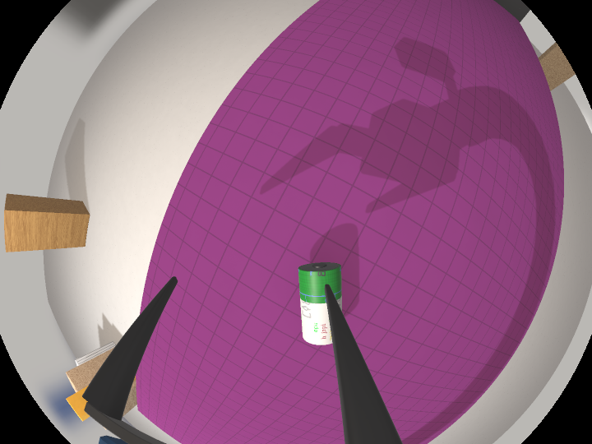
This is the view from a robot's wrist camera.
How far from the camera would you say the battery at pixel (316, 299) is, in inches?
About 5in from the camera.

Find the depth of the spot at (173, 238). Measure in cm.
Estimated at 18cm.

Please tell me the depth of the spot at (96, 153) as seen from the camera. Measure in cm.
Close to 107cm.

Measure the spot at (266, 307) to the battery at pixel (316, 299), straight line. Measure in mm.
Around 62mm, point to point.

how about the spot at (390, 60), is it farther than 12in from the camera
no

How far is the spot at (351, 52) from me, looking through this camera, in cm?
The depth is 16cm.

